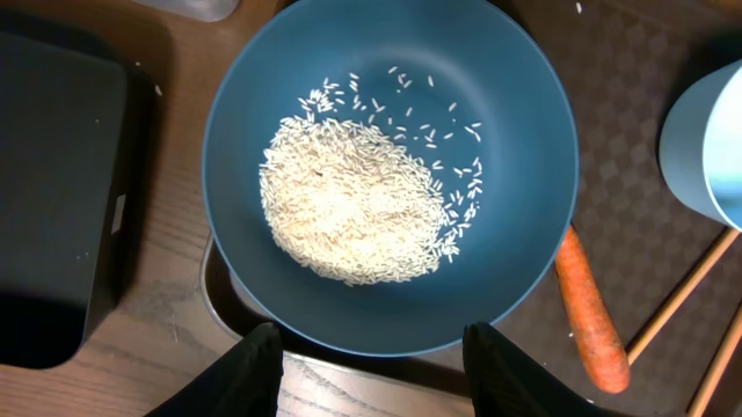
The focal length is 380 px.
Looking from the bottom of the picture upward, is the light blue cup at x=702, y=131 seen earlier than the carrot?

no

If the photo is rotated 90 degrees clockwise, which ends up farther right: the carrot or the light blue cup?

the light blue cup

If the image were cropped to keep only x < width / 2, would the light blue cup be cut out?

yes

